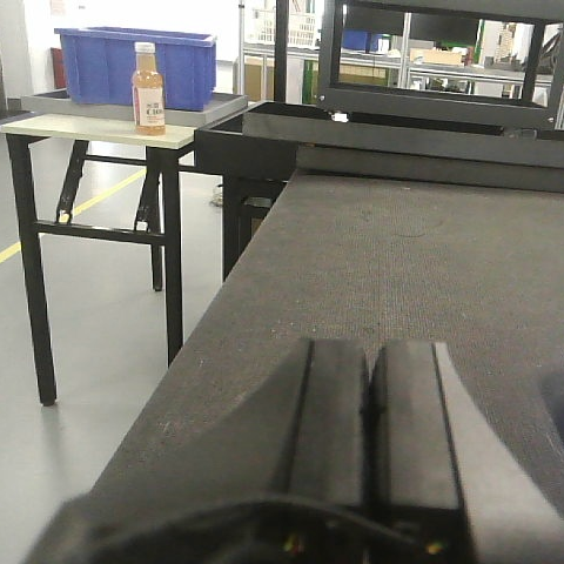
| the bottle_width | 0.06 meters. |
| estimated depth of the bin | 1.29 meters. |
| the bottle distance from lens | 1.19 meters. |
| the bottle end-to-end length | 0.18 meters. |
